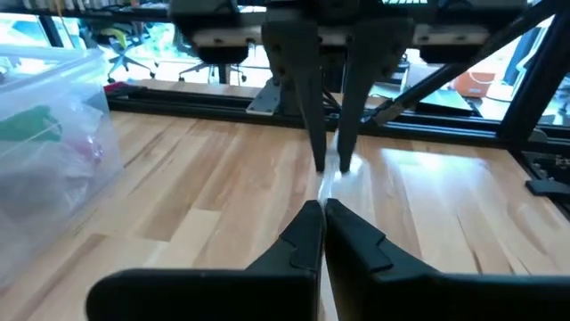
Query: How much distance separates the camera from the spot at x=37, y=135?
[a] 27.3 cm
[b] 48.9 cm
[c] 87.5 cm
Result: a
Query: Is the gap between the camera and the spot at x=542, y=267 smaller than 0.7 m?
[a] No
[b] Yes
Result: b
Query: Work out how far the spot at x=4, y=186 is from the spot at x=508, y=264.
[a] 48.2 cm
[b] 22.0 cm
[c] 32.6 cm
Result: a
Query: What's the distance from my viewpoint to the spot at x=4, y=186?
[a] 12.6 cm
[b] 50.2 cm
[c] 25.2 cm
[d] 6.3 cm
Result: c
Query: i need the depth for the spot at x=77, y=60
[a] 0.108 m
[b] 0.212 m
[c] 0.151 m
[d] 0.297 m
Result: d
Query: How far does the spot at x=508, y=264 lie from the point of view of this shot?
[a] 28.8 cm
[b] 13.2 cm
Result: a
